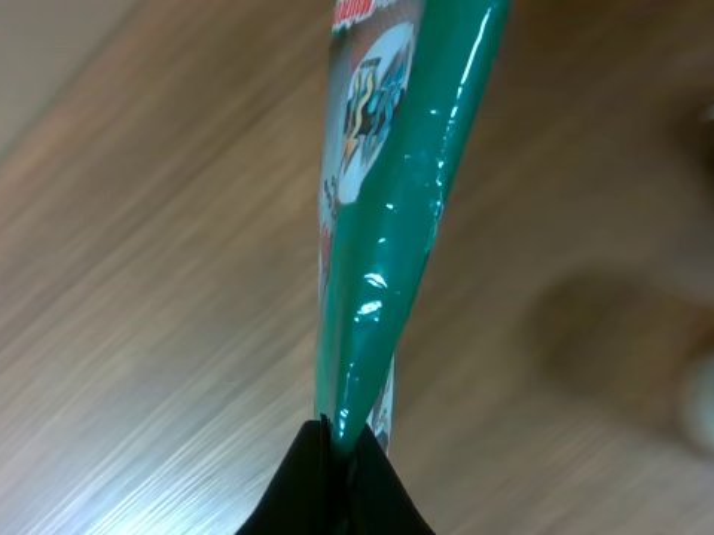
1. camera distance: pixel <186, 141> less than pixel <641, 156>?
no
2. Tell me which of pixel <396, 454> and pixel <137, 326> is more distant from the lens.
pixel <137, 326>
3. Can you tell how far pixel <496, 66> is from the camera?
0.268 m
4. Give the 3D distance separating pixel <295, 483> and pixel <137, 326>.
0.254 m
